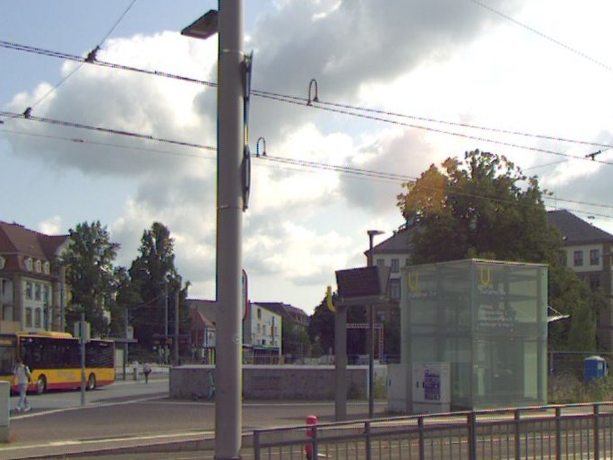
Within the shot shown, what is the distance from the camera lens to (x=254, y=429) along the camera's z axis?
58.3 feet

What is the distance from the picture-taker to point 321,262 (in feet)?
28.8

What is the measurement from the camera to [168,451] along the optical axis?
15.7 metres

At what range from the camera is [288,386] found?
1424 inches

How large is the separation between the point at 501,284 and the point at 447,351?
2.59 m

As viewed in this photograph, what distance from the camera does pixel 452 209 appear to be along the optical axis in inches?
3150

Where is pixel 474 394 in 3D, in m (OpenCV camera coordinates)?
(4.86, 4.55, 25.32)

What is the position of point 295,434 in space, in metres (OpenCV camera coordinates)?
(-0.23, 4.13, 18.24)

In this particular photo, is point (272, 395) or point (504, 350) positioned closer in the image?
point (504, 350)

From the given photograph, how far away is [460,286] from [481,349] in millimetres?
1984

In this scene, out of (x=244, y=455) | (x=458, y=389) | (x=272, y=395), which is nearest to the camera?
(x=244, y=455)

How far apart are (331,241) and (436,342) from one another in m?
18.5

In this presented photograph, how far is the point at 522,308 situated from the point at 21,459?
818 inches

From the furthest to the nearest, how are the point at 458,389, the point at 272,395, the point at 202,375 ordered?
the point at 202,375
the point at 272,395
the point at 458,389

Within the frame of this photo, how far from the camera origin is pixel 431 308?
27193 millimetres

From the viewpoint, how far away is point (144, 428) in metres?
18.5

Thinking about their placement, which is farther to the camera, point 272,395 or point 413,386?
point 272,395

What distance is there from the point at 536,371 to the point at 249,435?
11.7 meters

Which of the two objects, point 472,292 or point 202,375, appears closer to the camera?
point 472,292

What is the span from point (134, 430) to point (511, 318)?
1233 centimetres

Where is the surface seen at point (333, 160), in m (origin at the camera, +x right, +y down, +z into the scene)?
(0.27, -0.65, 8.99)

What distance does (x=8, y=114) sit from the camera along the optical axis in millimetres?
7388

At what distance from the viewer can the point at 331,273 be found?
8804mm
